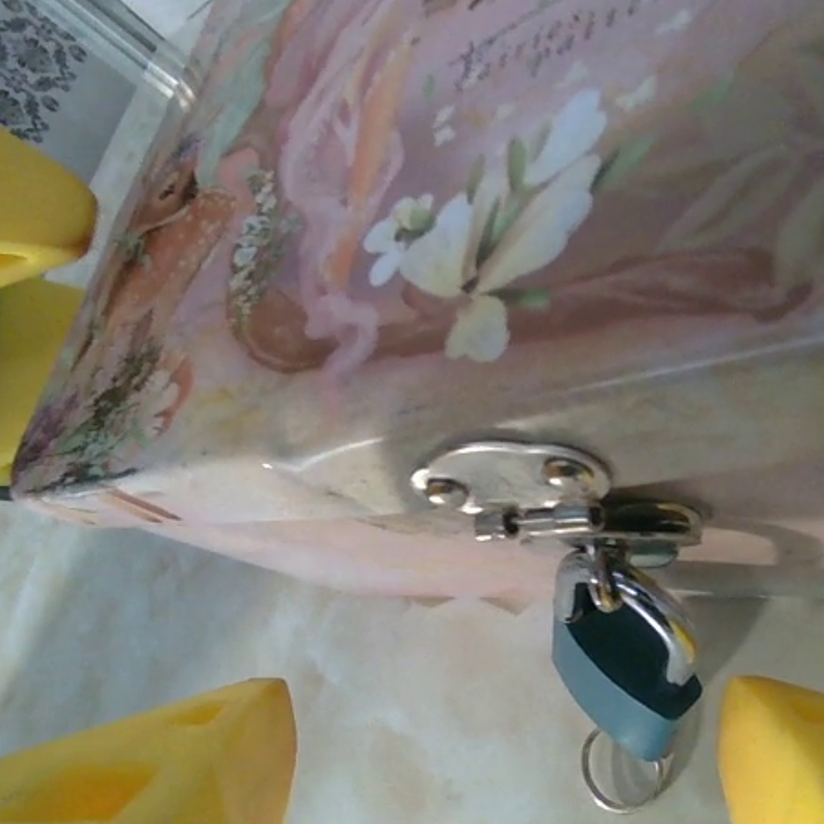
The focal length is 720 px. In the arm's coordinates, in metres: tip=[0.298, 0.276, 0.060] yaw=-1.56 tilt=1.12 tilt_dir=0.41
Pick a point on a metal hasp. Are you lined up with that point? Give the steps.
Metal hasp: pixel (521, 486)
Spot straight below the gripper: (677, 751)
Offset right in the picture ≈ 0.022 m, after correcting for the viewing angle (in raw pixels, the point is left of the landing spot)
Offset up in the picture ≈ 0.016 m
Picture right, in the arm's axes = (cos(yaw), sin(yaw)) = (cos(-1.56), sin(-1.56)) = (0.011, -1.000)
Picture up, in the arm's axes = (-sin(yaw), cos(yaw)) = (1.000, 0.011)
Move = offset right × picture right + offset up × picture up = 0.022 × (0.011, -1.000) + 0.016 × (1.000, 0.011) = (0.016, -0.022) m
Goal = tip + move = (0.298, 0.276) + (0.016, -0.022) = (0.314, 0.254) m
Length of the move = √(0.016² + (-0.022)²) = 0.027 m
Lined up (within 0.02 m)? 0.027 ≥ 0.02, so no
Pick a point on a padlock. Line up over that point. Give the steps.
Padlock: pixel (627, 658)
Spot straight below the gripper: (677, 751)
Offset right in the picture ≈ 0.015 m, after correcting for the viewing angle (in raw pixels, the point is left of the landing spot)
Offset up in the picture ≈ 0.006 m
Picture right, in the arm's axes = (cos(yaw), sin(yaw)) = (cos(-1.56), sin(-1.56)) = (0.011, -1.000)
Picture up, in the arm's axes = (-sin(yaw), cos(yaw)) = (1.000, 0.011)
Move = offset right × picture right + offset up × picture up = 0.015 × (0.011, -1.000) + 0.006 × (1.000, 0.011) = (0.006, -0.015) m
Goal = tip + move = (0.298, 0.276) + (0.006, -0.015) = (0.304, 0.261) m
Length of the move = √(0.006² + (-0.015)²) = 0.016 m
Lined up before moving (within 0.02 m)? 0.016 < 0.02, so yes
